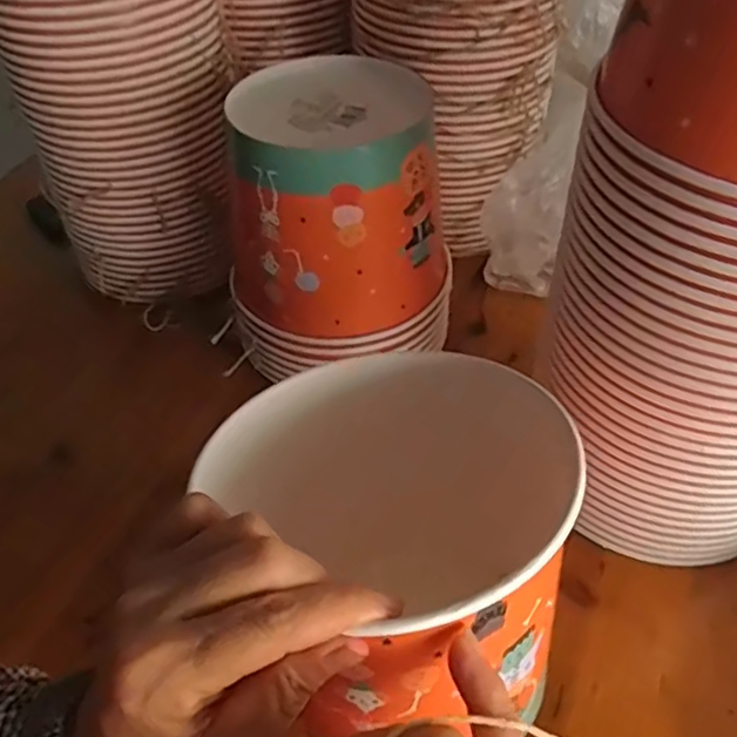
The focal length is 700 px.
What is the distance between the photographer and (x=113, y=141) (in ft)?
1.700

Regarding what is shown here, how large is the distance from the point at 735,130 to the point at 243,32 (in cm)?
42.1

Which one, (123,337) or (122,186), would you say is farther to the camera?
(123,337)

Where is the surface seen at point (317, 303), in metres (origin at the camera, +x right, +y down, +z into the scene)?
(-0.034, -0.043, 0.461)

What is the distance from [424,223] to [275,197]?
100mm

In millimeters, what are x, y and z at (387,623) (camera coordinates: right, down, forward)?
(6, 80, 221)

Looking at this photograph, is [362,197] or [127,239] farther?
[127,239]

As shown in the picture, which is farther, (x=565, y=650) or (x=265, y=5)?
(x=265, y=5)

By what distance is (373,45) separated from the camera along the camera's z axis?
53.1cm

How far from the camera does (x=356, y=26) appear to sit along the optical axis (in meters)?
0.555

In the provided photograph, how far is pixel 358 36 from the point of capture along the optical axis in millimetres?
553

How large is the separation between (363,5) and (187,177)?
0.185 metres

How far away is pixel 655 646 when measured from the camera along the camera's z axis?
0.381 meters

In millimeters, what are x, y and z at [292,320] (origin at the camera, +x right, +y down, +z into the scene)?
(-51, -32, 476)

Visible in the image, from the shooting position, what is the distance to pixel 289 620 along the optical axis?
0.691 feet

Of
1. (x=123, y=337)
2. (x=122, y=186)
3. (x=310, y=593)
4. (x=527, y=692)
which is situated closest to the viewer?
(x=310, y=593)

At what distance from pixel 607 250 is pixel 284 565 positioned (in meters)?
0.216

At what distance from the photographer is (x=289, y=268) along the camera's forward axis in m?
0.447

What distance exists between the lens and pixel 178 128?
1.695ft

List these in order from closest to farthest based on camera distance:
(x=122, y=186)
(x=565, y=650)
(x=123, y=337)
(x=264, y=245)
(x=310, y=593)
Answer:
1. (x=310, y=593)
2. (x=565, y=650)
3. (x=264, y=245)
4. (x=122, y=186)
5. (x=123, y=337)

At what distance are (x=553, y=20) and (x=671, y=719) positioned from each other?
46.2 centimetres

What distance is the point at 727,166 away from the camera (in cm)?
25.4

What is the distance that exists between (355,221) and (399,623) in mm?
262
